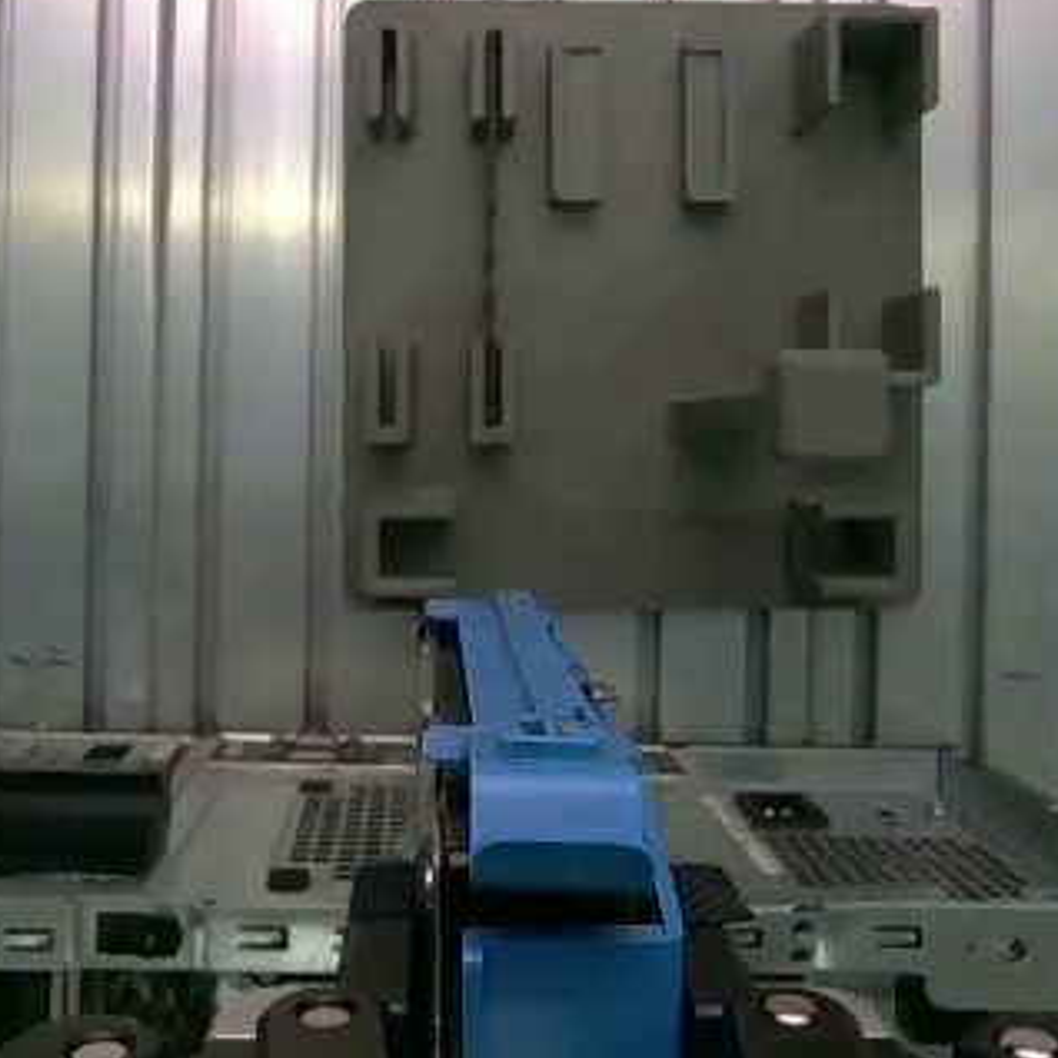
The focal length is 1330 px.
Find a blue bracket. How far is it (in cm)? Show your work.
Pixel: (570, 999)
Endpoints: (483, 907), (675, 888)
Span in pixels = sqrt((675 - 483)^2 + (907 - 888)^2) = 193 px
Physical span ≈ 1.9 cm
Depth = focal length * physical span / span in pixels = 1330 * 1.9 / 193 = 13.1 cm
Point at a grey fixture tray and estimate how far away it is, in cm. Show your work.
Pixel: (643, 311)
Endpoints: (642, 4), (642, 607)
Span in pixels = 607 - 4 = 603 px
Physical span ≈ 21.6 cm
Depth = focal length * physical span / span in pixels = 1330 * 21.6 / 603 = 47.6 cm
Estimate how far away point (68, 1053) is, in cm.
10.5
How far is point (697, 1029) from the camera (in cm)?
12.2
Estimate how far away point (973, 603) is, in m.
0.482
